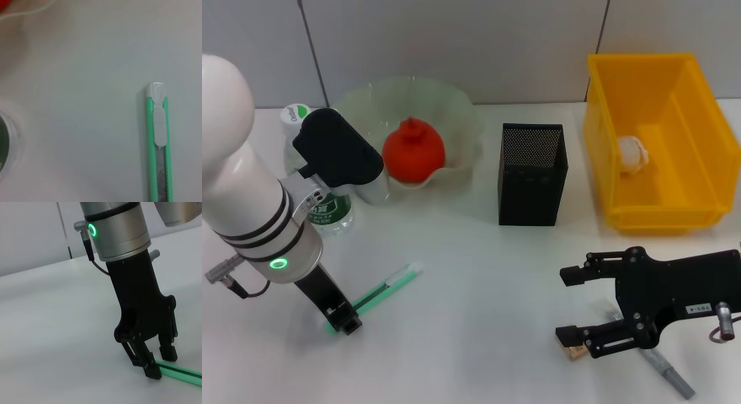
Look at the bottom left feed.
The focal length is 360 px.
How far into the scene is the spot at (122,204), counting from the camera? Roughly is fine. 33 cm
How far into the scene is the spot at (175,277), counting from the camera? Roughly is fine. 65 cm
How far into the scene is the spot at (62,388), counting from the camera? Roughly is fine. 44 cm
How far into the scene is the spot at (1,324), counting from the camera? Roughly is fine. 62 cm
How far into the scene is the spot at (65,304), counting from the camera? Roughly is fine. 64 cm
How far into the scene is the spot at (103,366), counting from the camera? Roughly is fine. 46 cm
